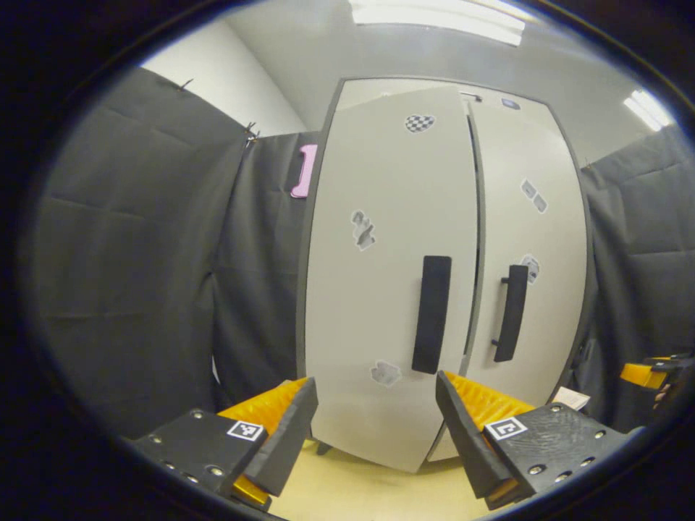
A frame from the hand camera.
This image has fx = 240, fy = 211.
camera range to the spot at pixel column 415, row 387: 281 mm
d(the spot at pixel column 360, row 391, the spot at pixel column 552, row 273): 386 mm
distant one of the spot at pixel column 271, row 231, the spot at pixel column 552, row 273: The spot at pixel column 271, row 231
